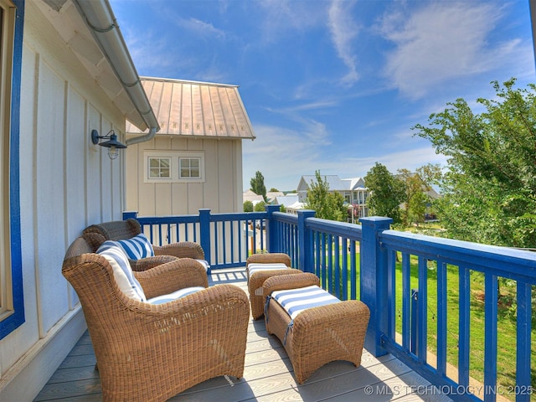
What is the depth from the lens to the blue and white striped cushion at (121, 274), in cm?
152.5
